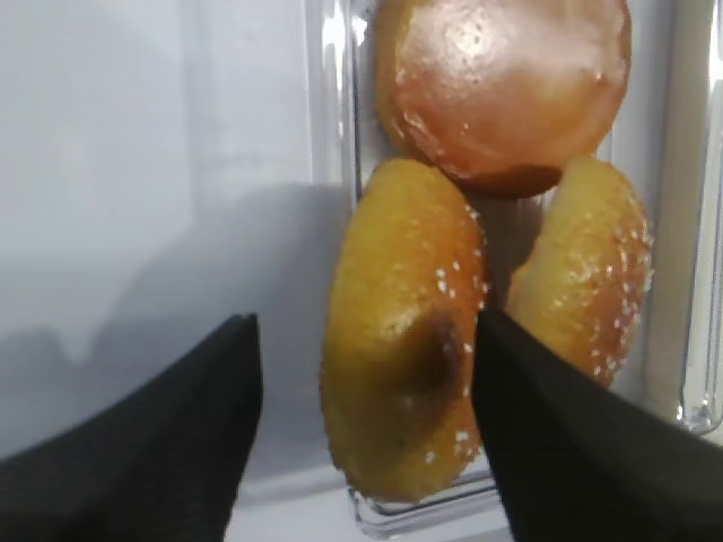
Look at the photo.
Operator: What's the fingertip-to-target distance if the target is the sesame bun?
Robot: 1.2 cm.
